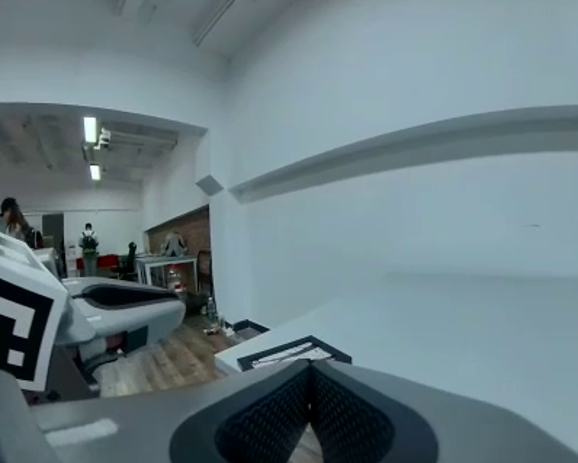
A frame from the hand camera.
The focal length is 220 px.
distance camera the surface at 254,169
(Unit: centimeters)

It's 179.0 cm away.

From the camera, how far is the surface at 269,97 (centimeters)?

166.2 cm from the camera.

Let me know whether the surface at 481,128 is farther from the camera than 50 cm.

yes

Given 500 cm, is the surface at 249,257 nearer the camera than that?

yes

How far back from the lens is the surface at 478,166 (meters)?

Depth: 0.790 m.

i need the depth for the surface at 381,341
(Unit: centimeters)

The camera is 36.1 cm from the surface at 381,341.

